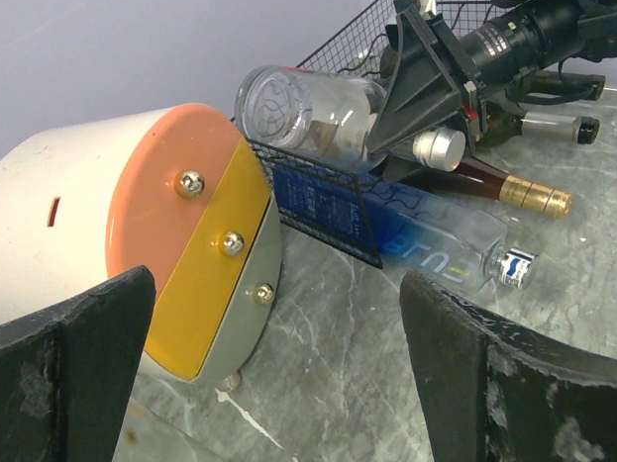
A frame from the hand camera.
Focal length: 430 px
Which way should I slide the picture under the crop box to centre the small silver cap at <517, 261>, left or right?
left
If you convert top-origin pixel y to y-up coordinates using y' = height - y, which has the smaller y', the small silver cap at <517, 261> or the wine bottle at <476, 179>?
the small silver cap
